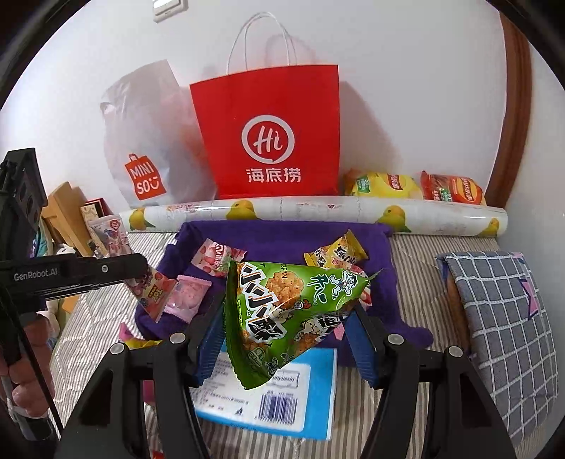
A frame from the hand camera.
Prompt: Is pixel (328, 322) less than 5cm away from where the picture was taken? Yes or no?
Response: no

